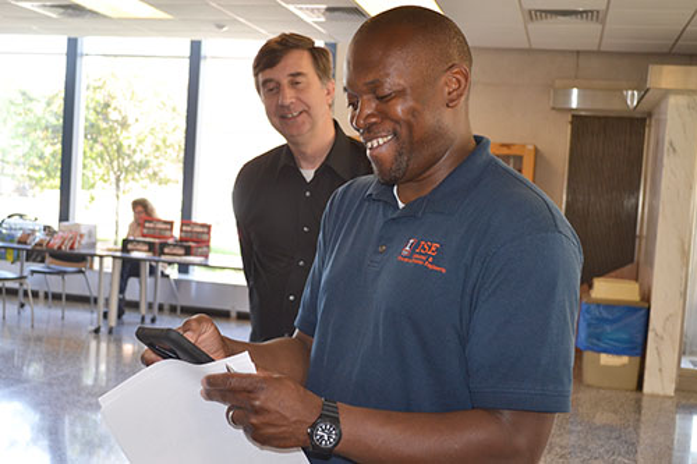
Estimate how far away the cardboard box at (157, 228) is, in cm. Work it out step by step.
Edge pixels: (141, 226), (173, 230)
Real size ~ 35.5 cm
Size in pixels = sqrt((173 - 141)**2 + (230 - 226)**2) = 32 px
Focal length ~ 840 px
Distance from the camera = focal length * real size / size in pixels = 840 * 35.5 / 32 = 931.9 cm
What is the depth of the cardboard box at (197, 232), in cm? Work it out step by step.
Edge pixels: (179, 232), (211, 232)
Real size ~ 34.1 cm
Size in pixels = 211 - 179 = 32 px
Distance from the camera = focal length * real size / size in pixels = 840 * 34.1 / 32 = 895.1 cm
